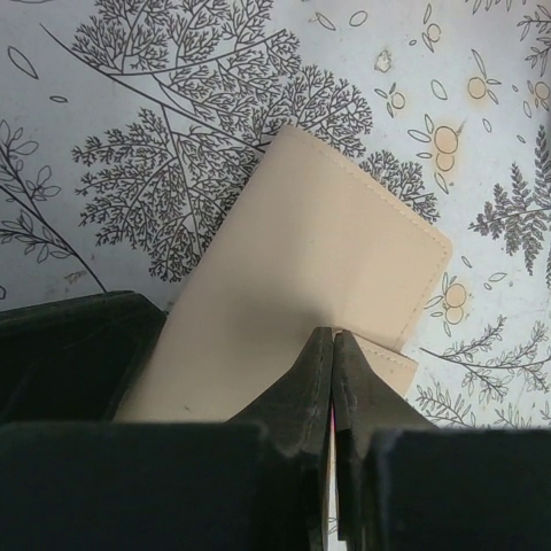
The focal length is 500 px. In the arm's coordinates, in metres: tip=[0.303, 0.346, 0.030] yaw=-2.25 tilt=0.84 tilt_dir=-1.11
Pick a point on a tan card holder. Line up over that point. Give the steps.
Tan card holder: pixel (323, 257)
Where the gripper would land: (305, 326)
Error right in the image ~ 0.002 m
Error up in the image ~ 0.025 m
Image right, in the arm's axes = (cos(yaw), sin(yaw)) = (cos(-2.25), sin(-2.25)) = (-0.628, -0.778)
Image up, in the arm's axes = (-sin(yaw), cos(yaw)) = (0.778, -0.628)
Move = error right * image right + error up * image up = 0.002 * (-0.628, -0.778) + 0.025 * (0.778, -0.628) = (0.018, -0.017) m
Target = tip + move = (0.303, 0.346) + (0.018, -0.017) = (0.321, 0.329) m
Distance to move = sqrt(0.018**2 + (-0.017)**2) = 0.025 m
Lined up to begin with (within 0.02 m)? 0.025 >= 0.02, so no
